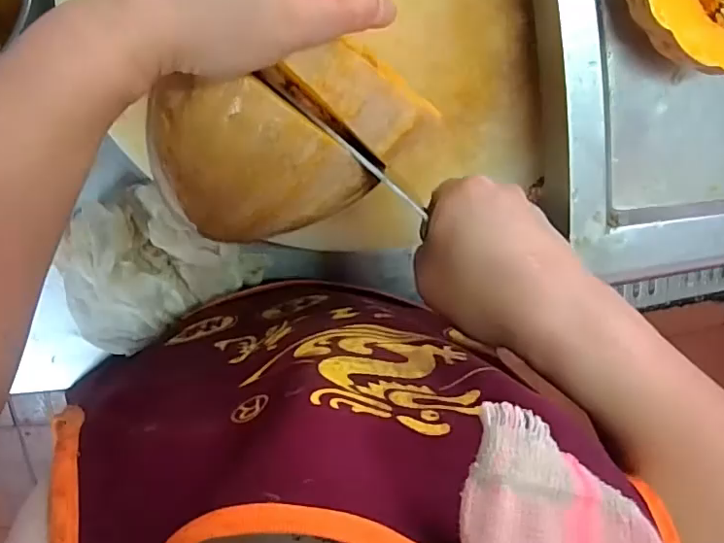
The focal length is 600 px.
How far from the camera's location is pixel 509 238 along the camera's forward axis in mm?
258

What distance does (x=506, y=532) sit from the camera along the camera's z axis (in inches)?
5.38

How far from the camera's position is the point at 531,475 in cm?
14.2

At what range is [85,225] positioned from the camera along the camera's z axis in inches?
16.47

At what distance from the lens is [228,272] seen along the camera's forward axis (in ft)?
1.497

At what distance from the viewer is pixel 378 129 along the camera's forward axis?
0.899ft

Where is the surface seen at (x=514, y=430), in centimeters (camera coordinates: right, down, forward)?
(3.9, 4.0, 14.7)

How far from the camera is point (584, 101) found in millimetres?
356

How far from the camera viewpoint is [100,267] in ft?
1.368

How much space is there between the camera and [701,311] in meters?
1.438

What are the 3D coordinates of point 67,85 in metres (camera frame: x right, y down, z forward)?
(-0.101, -0.065, 0.183)
